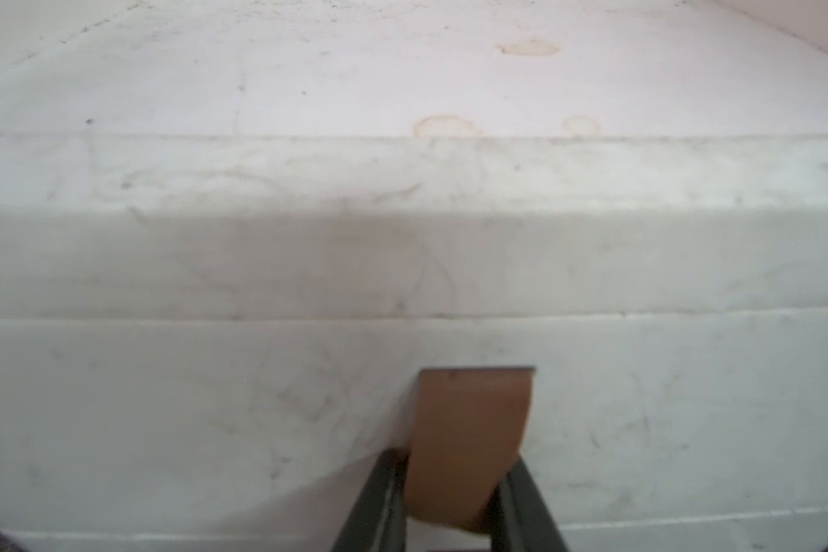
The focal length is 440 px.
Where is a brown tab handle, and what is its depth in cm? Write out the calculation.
Location: (471, 422)
Edge pixels: (411, 436), (519, 451)
Span in the image = √((519 - 411)² + (451 - 436)²) = 109 px
Actual span ≈ 1.9 cm
Distance = focal length × actual span / span in the image = 440 × 1.9 / 109 = 7.7 cm
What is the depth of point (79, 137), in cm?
6.2
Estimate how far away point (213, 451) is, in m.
0.085
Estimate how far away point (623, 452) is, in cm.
9.2
